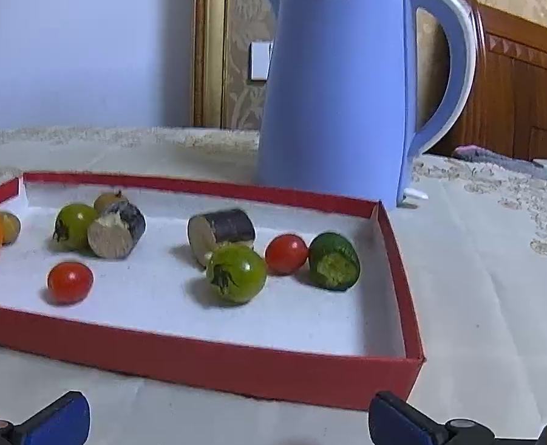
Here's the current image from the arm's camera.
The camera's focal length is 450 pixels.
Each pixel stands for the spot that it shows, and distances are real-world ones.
From the spot at pixel (x=93, y=279) to the spot at pixel (x=285, y=378) it is 13.5 cm.
Weighing the spot at pixel (x=105, y=366) against the spot at pixel (x=90, y=58) for camera distance, the nearer is the spot at pixel (x=105, y=366).
Of the spot at pixel (x=510, y=138) and the spot at pixel (x=379, y=12), the one with the larger depth is the spot at pixel (x=510, y=138).
Measured in 3D, the distance from the spot at pixel (x=105, y=366) to the spot at pixel (x=90, y=58) is 102.6 cm.
The z-distance from the camera to the spot at pixel (x=93, y=279) is 25.3 cm.
The 3D distance between the spot at pixel (x=510, y=138) and the spot at pixel (x=73, y=345) comes to 122.0 cm.
